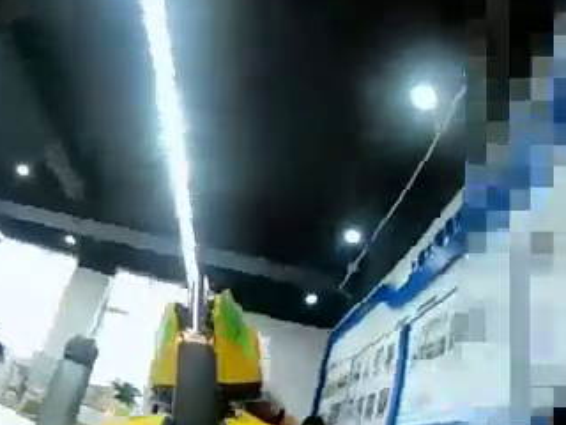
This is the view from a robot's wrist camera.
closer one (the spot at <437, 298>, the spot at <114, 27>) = The spot at <114, 27>.
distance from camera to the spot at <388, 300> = 3.2 meters.
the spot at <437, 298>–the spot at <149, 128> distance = 2.4 meters.
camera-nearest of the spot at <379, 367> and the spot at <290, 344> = The spot at <379, 367>.
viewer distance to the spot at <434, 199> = 2.8 meters.
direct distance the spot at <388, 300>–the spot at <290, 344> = 1.8 meters.
